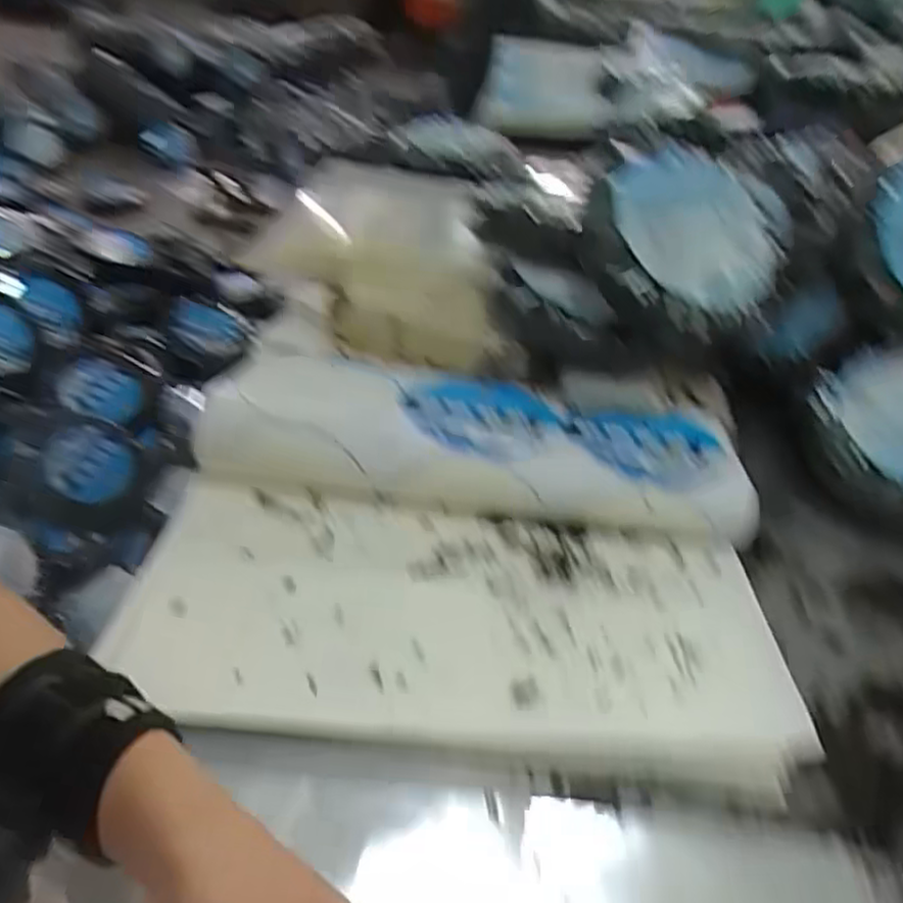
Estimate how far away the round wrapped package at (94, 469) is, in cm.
122.4
